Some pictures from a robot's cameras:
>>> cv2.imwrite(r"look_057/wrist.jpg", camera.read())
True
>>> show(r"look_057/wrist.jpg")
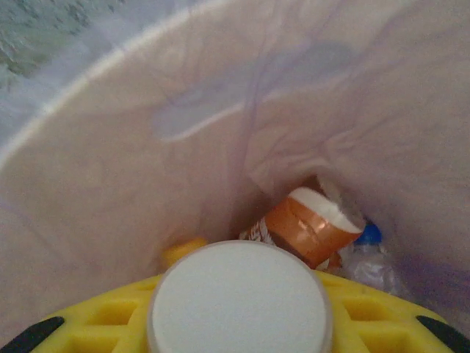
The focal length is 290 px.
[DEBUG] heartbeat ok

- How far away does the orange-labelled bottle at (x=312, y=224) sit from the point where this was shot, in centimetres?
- Approximately 20.4 cm
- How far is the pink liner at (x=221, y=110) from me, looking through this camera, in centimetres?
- Approximately 12.7 cm
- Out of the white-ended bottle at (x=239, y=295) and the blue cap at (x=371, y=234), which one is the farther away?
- The blue cap
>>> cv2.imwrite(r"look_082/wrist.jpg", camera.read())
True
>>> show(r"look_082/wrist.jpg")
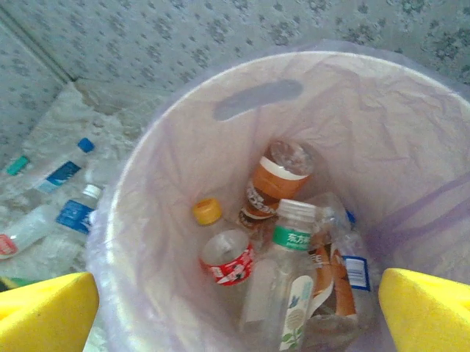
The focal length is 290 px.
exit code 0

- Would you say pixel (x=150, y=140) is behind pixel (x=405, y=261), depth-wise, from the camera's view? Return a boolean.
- False
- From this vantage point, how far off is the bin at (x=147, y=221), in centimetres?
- Approximately 22.6 cm
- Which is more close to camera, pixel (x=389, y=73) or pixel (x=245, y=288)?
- Pixel (x=389, y=73)
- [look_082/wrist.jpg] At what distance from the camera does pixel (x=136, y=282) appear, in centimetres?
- Approximately 18.3 cm
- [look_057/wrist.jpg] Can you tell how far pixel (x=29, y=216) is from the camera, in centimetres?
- Approximately 9.6 cm
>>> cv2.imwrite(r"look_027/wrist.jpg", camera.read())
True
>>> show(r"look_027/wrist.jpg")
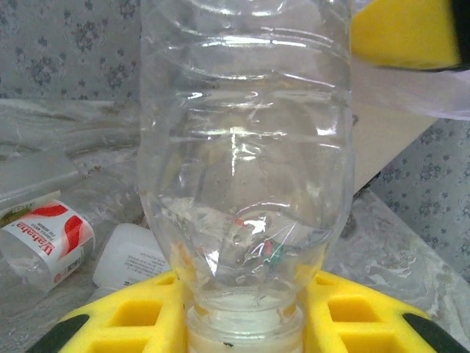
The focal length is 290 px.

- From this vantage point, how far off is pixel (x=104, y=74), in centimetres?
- Approximately 51.0 cm
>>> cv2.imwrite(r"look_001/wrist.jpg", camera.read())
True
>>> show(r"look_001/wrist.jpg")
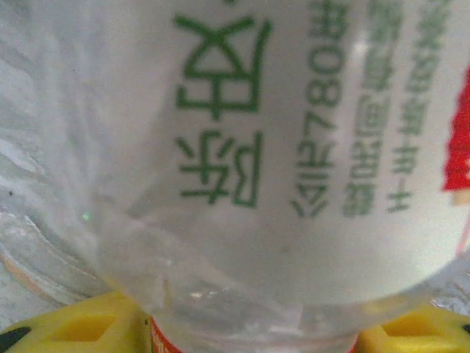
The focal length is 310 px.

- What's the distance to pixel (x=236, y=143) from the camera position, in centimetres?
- Approximately 5.6 cm
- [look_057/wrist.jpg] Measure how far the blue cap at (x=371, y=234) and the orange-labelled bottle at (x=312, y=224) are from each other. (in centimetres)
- Approximately 12.7 cm
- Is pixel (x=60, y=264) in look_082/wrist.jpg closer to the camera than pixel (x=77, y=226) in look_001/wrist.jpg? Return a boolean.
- False
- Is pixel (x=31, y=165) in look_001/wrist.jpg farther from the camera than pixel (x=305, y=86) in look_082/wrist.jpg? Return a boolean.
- False
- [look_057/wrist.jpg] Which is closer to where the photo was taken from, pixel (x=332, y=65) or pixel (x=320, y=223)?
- Pixel (x=332, y=65)
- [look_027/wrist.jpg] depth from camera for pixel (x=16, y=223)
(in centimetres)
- Approximately 24.3 cm
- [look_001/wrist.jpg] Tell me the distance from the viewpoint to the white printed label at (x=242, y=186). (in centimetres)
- Approximately 5.7 cm
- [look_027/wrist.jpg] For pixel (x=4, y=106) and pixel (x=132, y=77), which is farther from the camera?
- Pixel (x=132, y=77)
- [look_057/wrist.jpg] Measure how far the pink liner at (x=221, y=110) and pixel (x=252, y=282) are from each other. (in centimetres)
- Approximately 8.2 cm
